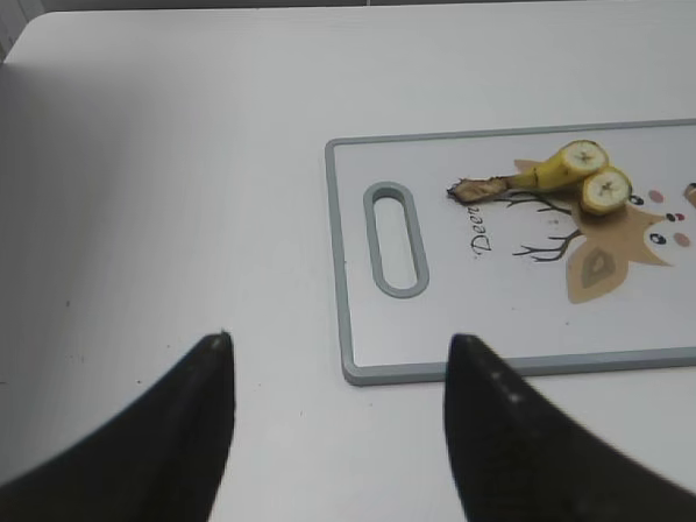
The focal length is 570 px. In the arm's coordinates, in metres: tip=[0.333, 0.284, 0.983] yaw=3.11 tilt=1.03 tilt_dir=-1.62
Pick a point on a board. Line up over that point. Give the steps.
Board: at (567, 294)
Spot straight below the gripper: below the image
Error right in the image ≈ 0.167 m
Error up in the image ≈ 0.162 m
Image right, in the arm's axes = (cos(yaw), sin(yaw)) = (cos(3.11), sin(3.11)) = (-1.000, 0.032)
Image up, in the arm's axes = (-sin(yaw), cos(yaw)) = (-0.032, -1.000)
Move = error right × image right + error up × image up = 0.167 × (-1.000, 0.032) + 0.162 × (-0.032, -1.000) = (-0.172, -0.157) m
New position = tip + move = (0.333, 0.284) + (-0.172, -0.157) = (0.161, 0.127) m
Distance to move = √((-0.172)² + (-0.157)²) = 0.233 m
Already lined up (within 0.02 m)? 0.233 ≥ 0.02, so no
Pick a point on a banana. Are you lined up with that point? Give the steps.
Banana: at (606, 190)
Spot straight below the gripper: below the image
Error right in the image ≈ 0.206 m
Error up in the image ≈ 0.237 m
Image right, in the arm's axes = (cos(yaw), sin(yaw)) = (cos(3.11), sin(3.11)) = (-1.000, 0.032)
Image up, in the arm's axes = (-sin(yaw), cos(yaw)) = (-0.032, -1.000)
Move = error right × image right + error up × image up = 0.206 × (-1.000, 0.032) + 0.237 × (-0.032, -1.000) = (-0.214, -0.230) m
New position = tip + move = (0.333, 0.284) + (-0.214, -0.230) = (0.119, 0.054) m
Distance to move = √((-0.214)² + (-0.230)²) = 0.314 m
Lined up (within 0.02 m)? 0.314 ≥ 0.02, so no
